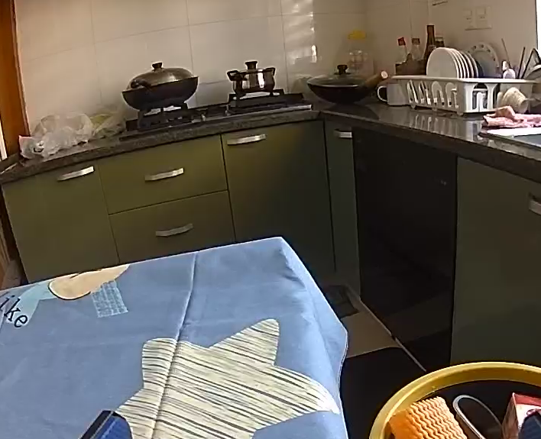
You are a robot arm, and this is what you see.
The camera depth at the spot at (417,150) is 1.13 m.
The straight-line distance between the spot at (176,1) and the spot at (343,193) is 1.21 m.
A straight line from the spot at (417,150) to the spot at (503,223) would be 0.35 m long.
In this photo, of the spot at (503,223) and the spot at (54,81), the one closer to the camera is the spot at (503,223).
The segment joining the spot at (54,81) and the spot at (484,4) has a length of 1.82 m.
Judging by eye, the spot at (244,152) is 1.75 m from the camera.
In camera coordinates, the spot at (176,1) has a depth of 2.00 m.
